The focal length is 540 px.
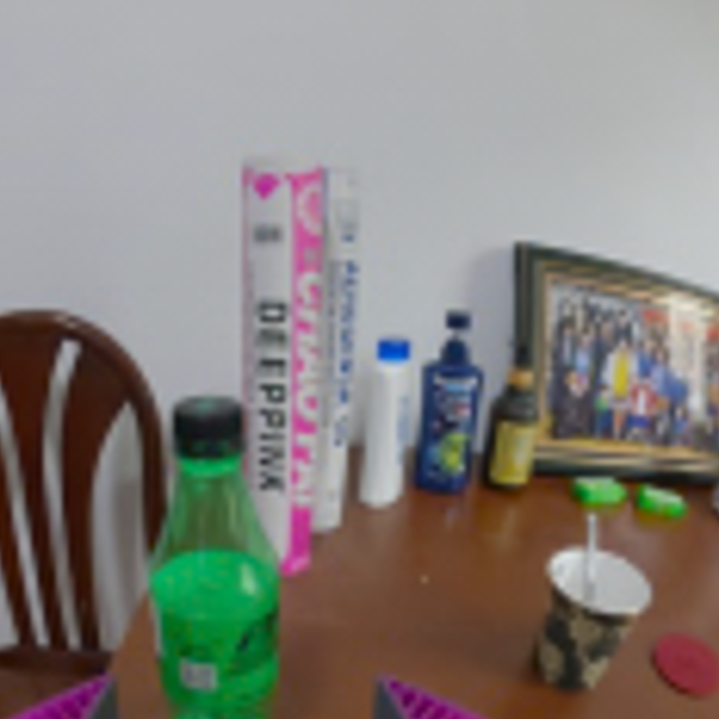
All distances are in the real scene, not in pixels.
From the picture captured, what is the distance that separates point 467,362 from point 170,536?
1.782 feet

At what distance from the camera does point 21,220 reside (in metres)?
0.781

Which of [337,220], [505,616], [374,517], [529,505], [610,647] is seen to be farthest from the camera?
[529,505]

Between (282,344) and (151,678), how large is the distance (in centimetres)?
29.5

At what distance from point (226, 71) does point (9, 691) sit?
3.507 ft

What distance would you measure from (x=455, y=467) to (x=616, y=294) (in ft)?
1.377

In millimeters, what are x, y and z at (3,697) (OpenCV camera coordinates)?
(-556, 520, 597)

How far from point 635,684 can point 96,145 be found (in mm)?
1005

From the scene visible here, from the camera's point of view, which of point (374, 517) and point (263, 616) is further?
point (374, 517)

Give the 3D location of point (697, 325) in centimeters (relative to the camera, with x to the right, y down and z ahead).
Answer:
(62.6, -10.2, 84.6)

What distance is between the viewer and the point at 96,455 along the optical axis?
28.40 inches

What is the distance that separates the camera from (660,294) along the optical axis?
0.830m

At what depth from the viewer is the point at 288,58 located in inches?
30.06

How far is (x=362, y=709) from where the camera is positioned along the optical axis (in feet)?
1.120

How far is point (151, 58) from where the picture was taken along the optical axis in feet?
2.447

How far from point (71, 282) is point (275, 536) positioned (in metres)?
0.594

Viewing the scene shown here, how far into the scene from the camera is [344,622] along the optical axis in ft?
1.448

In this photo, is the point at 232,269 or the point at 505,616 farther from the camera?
the point at 232,269

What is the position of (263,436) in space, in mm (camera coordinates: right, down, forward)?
(-85, 68, 473)

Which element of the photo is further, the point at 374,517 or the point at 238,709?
the point at 374,517

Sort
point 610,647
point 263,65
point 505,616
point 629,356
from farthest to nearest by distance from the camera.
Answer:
point 629,356 → point 263,65 → point 505,616 → point 610,647

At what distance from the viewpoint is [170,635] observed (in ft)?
0.705

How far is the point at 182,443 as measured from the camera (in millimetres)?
213
